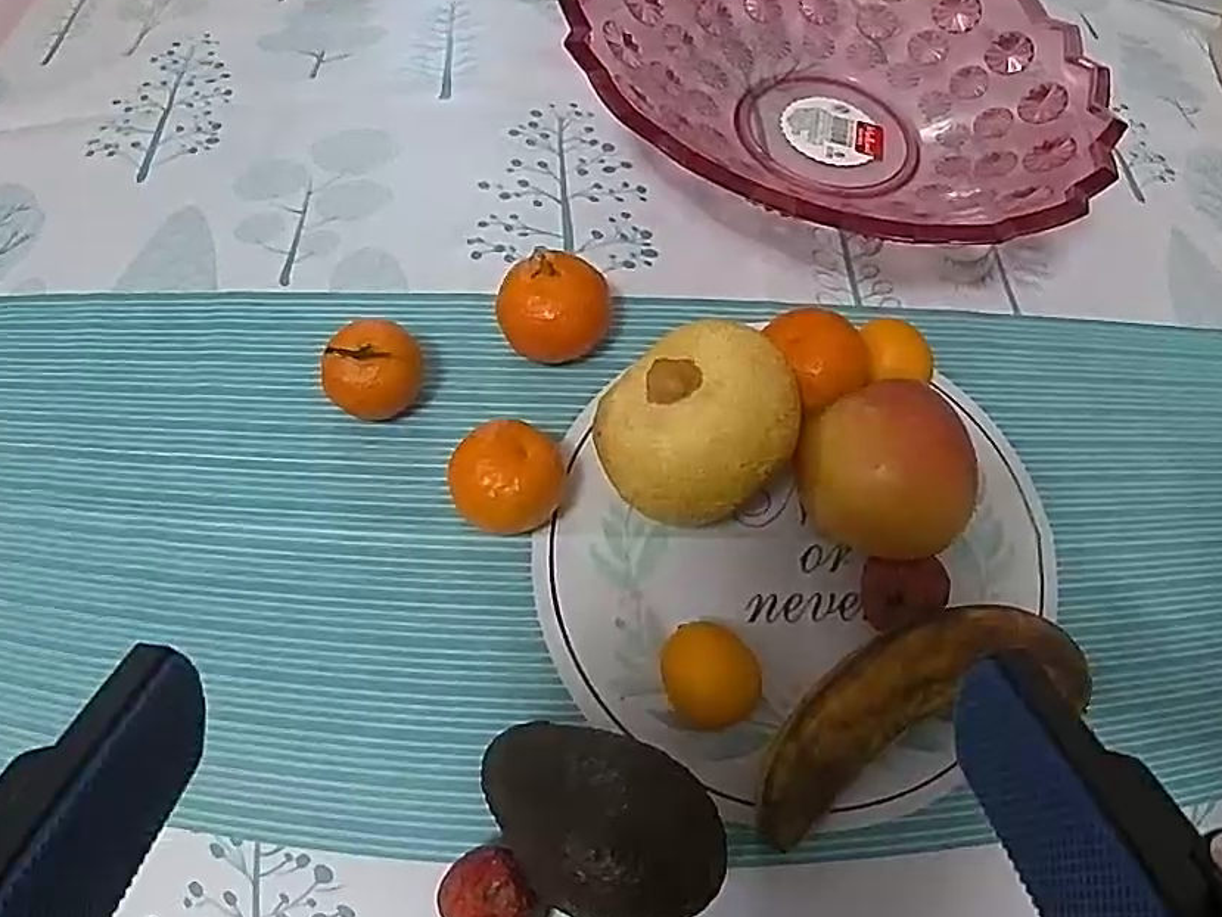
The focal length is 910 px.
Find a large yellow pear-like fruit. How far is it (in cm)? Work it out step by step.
Position in the image: (700, 420)
Opposite edges: (623, 496), (778, 350)
Apparent size = √((778 − 623)² + (496 − 350)²) = 213 px
Actual size ≈ 7.1 cm
Depth = focal length × actual size ÷ apparent size = 910 × 7.1 ÷ 213 = 30.3 cm
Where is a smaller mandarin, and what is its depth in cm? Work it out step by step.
Position in the image: (503, 473)
Opposite edges: (447, 477), (565, 477)
Apparent size = 565 − 447 = 118 px
Actual size ≈ 4.1 cm
Depth = focal length × actual size ÷ apparent size = 910 × 4.1 ÷ 118 = 31.6 cm
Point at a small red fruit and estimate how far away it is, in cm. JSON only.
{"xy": [487, 907], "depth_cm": 23.9}
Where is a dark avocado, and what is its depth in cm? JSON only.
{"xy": [611, 827], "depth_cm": 23.0}
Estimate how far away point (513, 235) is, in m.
0.410
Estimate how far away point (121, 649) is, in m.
0.303
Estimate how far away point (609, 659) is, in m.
0.306
